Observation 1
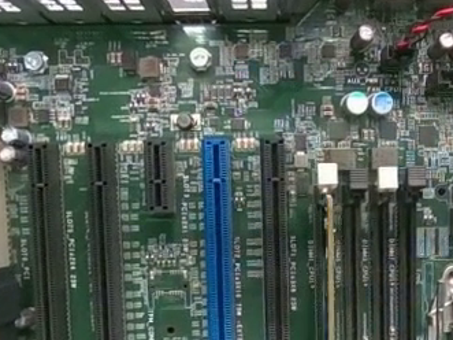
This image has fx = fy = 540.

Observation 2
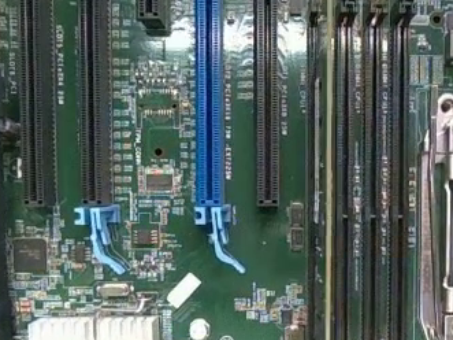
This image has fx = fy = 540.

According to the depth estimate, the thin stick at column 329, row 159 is 0.196 meters from the camera.
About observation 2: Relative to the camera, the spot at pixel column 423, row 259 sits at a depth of 0.192 meters.
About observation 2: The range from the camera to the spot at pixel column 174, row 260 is 0.201 meters.
